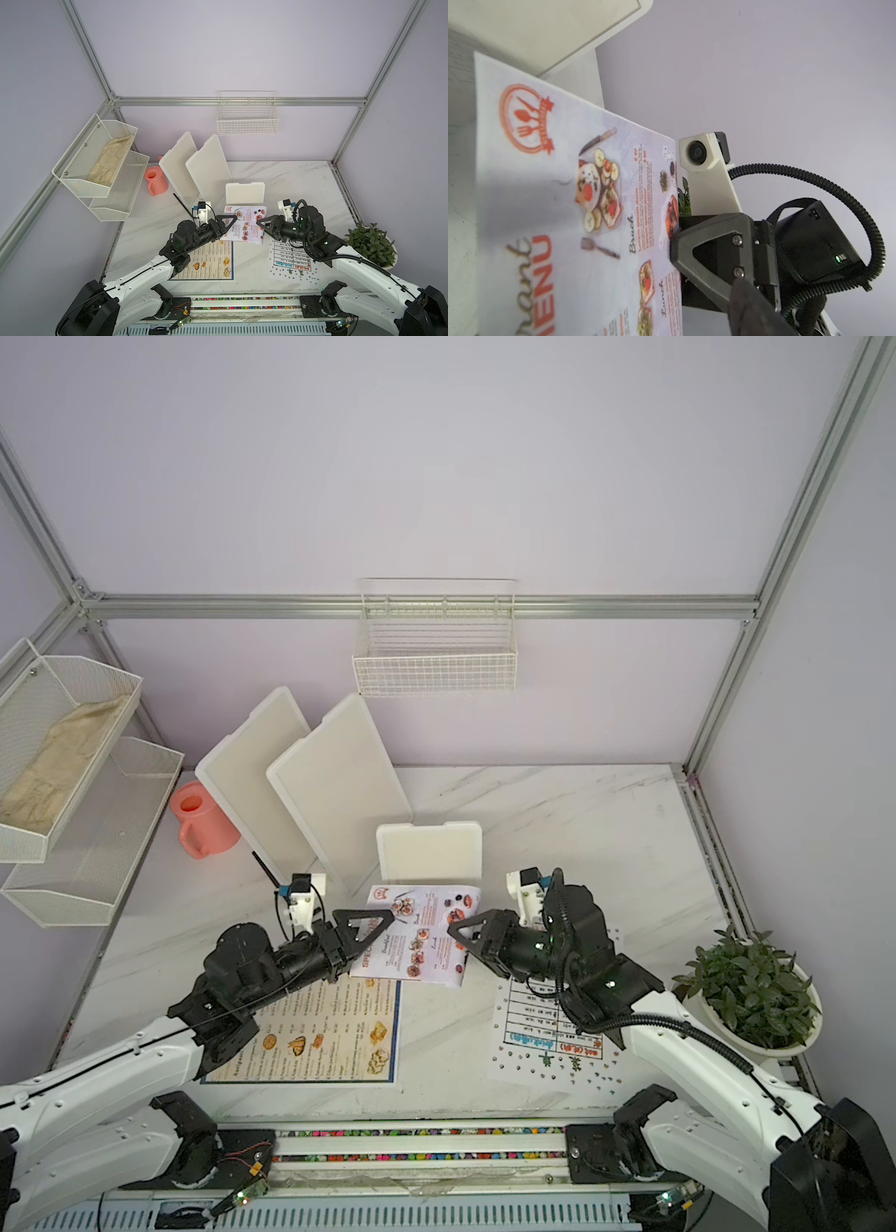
### How much left-right adjustment before the fingers are lined up with the card at (576, 235)? Round it. Reply in plain English.
2 centimeters to the left to line up with the card at (576, 235).

### Identify whether the end effector should move up or down in the wrist image to point at the card at (576, 235). Tell me briefly.
Direction: up.

